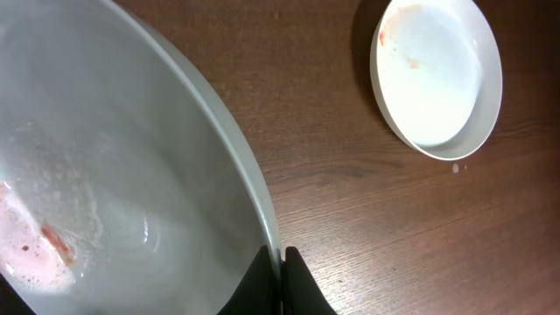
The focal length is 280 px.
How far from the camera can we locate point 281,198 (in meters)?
0.24

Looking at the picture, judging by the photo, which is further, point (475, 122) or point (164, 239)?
point (475, 122)

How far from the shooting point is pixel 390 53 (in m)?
0.29

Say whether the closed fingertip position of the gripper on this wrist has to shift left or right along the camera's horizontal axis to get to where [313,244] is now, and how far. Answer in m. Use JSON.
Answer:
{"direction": "right", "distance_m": 0.032}

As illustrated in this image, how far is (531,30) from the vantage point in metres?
0.40

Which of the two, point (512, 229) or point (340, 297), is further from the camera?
point (512, 229)

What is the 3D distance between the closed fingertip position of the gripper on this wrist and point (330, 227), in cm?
17.5

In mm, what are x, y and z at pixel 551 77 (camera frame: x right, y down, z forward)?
(402, -116, 413)

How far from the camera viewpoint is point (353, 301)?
0.27 m

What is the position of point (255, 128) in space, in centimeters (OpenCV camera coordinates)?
(-1.9, -2.4, 23.6)

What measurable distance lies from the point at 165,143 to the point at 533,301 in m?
0.51

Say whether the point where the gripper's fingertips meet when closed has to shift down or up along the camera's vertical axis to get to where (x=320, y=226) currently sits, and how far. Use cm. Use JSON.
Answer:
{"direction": "down", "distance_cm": 2.8}

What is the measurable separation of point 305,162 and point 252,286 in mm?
191

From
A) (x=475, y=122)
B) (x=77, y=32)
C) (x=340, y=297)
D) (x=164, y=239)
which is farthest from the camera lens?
(x=475, y=122)

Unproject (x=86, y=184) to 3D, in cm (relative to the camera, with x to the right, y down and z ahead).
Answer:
(-9.5, 1.4, 14.0)

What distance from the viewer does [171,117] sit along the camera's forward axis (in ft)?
0.38

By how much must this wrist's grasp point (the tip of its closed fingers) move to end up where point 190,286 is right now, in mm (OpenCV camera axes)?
(-42, 28, 42)

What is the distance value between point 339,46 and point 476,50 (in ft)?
0.63

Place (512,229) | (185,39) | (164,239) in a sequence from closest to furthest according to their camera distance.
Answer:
1. (164,239)
2. (185,39)
3. (512,229)

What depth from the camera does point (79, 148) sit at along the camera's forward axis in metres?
0.13

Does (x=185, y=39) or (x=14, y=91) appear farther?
(x=185, y=39)

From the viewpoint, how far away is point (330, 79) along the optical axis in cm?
26.6

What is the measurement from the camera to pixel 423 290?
30.1cm

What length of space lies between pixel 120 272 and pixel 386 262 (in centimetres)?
24.0

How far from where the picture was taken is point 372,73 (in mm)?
274

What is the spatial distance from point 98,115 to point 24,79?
0.108 feet

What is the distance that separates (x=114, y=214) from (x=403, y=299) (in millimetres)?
286
